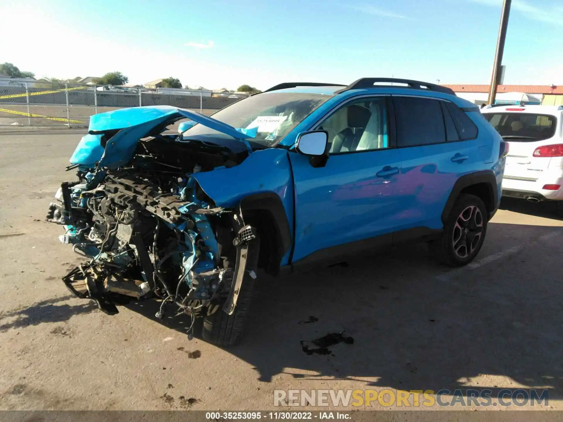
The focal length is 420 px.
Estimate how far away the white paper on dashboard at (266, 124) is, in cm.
384.0
